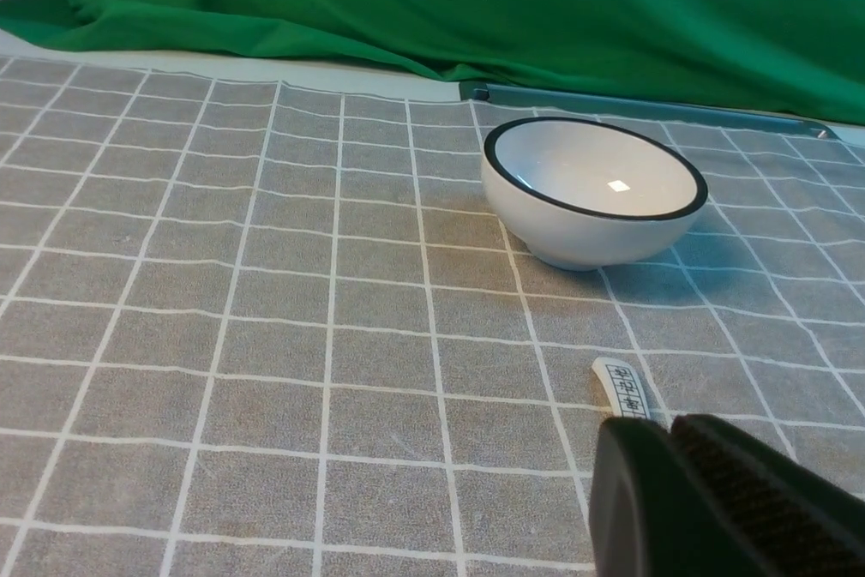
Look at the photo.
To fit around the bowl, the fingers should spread 104 millimetres.
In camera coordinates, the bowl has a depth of 437 millimetres.
